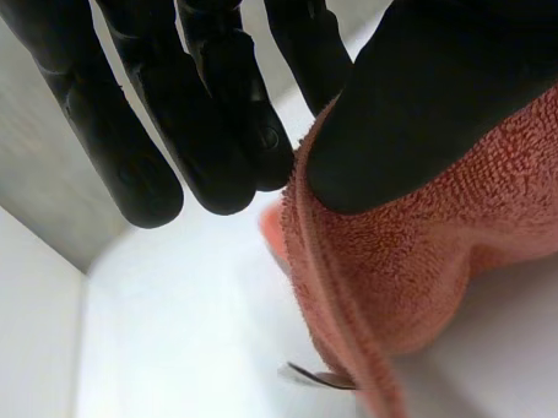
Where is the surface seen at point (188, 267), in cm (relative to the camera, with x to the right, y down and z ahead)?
(-10.9, 7.1, 57.7)

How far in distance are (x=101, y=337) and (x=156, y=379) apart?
0.531ft

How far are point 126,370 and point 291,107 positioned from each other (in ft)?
1.508

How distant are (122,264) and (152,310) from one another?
182 millimetres

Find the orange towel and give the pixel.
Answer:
[523,202]

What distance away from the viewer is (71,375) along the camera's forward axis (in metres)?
0.544

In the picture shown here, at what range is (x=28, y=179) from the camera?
721 millimetres

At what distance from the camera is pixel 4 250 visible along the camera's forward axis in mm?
628

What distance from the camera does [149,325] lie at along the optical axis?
526mm

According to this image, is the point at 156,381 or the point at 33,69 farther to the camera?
the point at 33,69

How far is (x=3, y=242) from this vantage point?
0.640 m

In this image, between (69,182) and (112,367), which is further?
(69,182)

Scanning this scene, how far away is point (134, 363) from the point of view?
49.0 centimetres

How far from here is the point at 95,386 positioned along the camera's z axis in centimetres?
50.5

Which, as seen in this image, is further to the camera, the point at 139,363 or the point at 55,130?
the point at 55,130

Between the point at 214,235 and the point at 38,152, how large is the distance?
31.7 centimetres

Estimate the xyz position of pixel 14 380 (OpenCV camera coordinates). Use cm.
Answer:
(-25.9, 16.8, 46.3)

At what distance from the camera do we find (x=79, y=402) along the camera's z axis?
0.500 meters
